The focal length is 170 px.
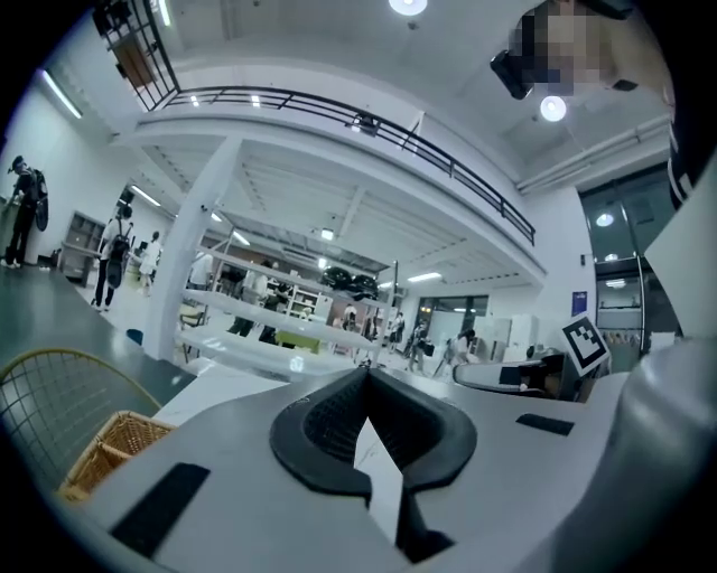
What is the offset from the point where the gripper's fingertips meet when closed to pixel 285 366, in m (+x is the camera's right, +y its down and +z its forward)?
(-0.735, 0.716, 1.303)

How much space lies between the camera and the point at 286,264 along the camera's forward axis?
512.1 cm

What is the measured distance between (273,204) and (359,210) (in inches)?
70.81

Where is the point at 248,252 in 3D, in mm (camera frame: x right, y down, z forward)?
(-4000, -1127, 5204)

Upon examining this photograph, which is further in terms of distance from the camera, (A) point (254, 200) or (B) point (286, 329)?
(A) point (254, 200)

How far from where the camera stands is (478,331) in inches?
130.03

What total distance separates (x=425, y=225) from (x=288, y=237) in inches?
81.17

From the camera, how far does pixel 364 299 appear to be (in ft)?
5.093

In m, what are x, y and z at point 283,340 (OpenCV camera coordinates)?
(-1.118, 0.801, 2.211)

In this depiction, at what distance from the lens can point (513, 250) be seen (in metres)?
2.152

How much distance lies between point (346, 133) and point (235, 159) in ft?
3.979

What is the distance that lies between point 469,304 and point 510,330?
1628 millimetres

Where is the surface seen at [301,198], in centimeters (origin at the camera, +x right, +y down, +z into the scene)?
(-106.0, -150.0, 267.1)

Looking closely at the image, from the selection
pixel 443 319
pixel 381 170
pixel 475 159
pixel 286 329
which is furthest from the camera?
pixel 443 319

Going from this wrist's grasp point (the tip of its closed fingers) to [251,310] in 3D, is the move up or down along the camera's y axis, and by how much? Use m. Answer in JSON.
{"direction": "down", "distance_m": 0.208}

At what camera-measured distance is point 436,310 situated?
16.372 feet

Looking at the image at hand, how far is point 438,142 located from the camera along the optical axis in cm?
238.5

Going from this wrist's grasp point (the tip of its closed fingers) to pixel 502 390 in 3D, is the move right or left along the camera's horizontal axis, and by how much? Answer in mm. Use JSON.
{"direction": "right", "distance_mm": 149}

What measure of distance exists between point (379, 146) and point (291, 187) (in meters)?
1.598

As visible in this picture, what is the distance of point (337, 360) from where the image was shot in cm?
198.6

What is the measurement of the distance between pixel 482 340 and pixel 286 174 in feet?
15.711

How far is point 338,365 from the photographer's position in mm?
1845

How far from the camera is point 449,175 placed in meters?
2.154

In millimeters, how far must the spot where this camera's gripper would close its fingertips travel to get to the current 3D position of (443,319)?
5314

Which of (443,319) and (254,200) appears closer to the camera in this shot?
(254,200)

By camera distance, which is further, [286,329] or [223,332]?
[223,332]

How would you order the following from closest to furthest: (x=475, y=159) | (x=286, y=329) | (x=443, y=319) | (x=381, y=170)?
(x=286, y=329)
(x=381, y=170)
(x=475, y=159)
(x=443, y=319)
